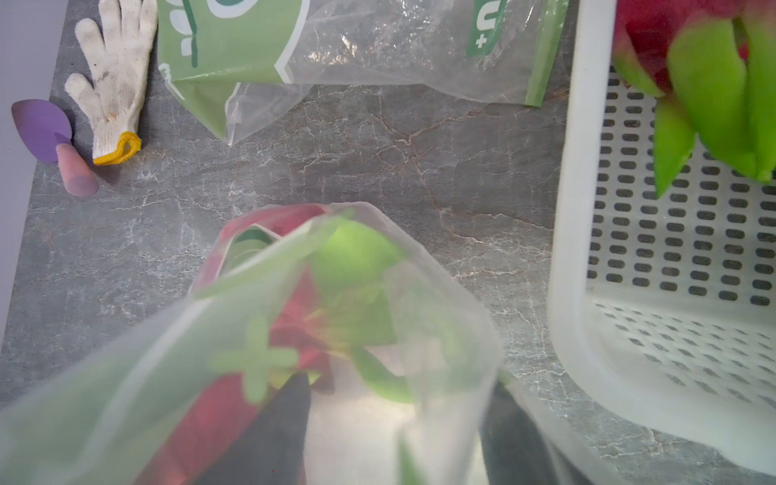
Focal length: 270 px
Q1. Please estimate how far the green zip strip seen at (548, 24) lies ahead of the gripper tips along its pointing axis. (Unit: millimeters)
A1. 140 millimeters

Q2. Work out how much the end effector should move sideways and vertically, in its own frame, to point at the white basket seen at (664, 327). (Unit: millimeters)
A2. Right 160 millimeters / down 28 millimeters

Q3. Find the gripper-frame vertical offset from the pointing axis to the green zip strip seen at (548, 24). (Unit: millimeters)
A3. Up 122 millimeters

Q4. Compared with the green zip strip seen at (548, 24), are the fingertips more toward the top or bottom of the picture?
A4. Bottom

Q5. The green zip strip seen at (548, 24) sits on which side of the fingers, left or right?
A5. Right

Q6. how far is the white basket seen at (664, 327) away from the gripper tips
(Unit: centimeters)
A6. 17.2 centimeters

